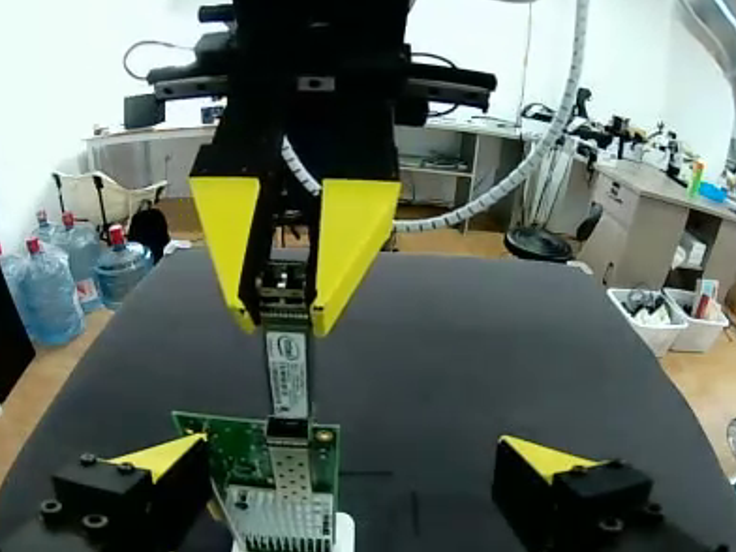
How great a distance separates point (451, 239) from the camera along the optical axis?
264.8 cm

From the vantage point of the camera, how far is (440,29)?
2.33 meters

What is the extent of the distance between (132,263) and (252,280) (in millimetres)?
1482

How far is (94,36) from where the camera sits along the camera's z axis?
1.83 m

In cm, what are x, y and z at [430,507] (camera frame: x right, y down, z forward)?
(4.8, 16.9, 25.1)

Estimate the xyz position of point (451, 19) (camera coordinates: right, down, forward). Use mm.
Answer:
(596, -1790, 2292)

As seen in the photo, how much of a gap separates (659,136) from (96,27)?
3.98 m

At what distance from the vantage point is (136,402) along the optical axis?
30.8 cm

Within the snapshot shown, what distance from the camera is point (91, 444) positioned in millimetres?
257

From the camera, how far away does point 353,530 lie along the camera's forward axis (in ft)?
0.76

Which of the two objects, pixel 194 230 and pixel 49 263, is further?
pixel 194 230

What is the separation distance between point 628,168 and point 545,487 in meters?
2.37

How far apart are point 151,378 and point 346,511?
0.759ft

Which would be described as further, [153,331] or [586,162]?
[586,162]

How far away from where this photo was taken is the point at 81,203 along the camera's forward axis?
1.60m

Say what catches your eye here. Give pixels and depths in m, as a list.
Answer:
- network port (278, 440): 0.135 m
- optical module (286, 367): 0.130 m
- green card (267, 500): 0.157 m

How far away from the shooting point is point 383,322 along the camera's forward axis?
17.69 inches

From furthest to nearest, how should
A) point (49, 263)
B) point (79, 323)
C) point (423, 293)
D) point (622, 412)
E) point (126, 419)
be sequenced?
1. point (79, 323)
2. point (49, 263)
3. point (423, 293)
4. point (622, 412)
5. point (126, 419)
